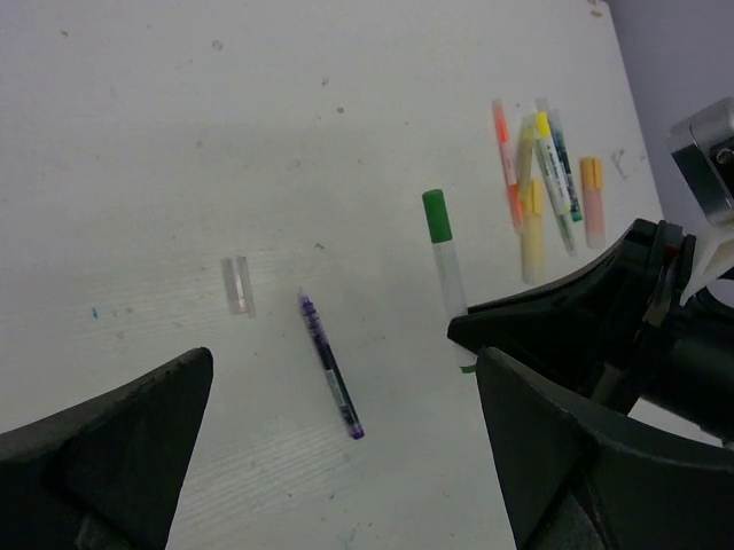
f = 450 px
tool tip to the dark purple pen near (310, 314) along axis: 4.8in
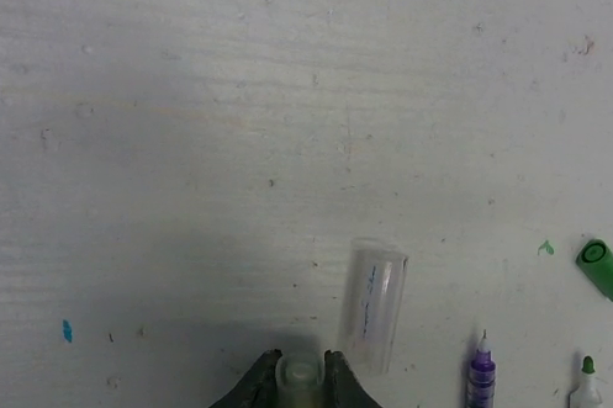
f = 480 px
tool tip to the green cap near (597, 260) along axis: 1.7in
